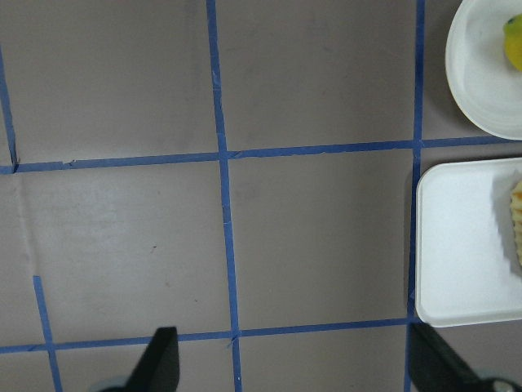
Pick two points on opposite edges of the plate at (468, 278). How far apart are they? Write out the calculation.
Physical span ≈ 22.2 cm
Edge pixels: (468, 162), (468, 323)
Span in pixels = 323 - 162 = 161 px
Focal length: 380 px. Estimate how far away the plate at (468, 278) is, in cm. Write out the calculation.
Depth = focal length × physical span / span in pixels = 380 × 22.2 / 161 = 52.4 cm
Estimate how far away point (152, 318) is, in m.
0.50
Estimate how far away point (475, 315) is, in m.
0.52
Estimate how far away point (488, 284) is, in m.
0.51
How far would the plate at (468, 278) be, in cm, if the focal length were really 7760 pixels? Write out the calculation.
Depth = focal length × physical span / span in pixels = 7760 × 22.2 / 161 = 1070.0 cm
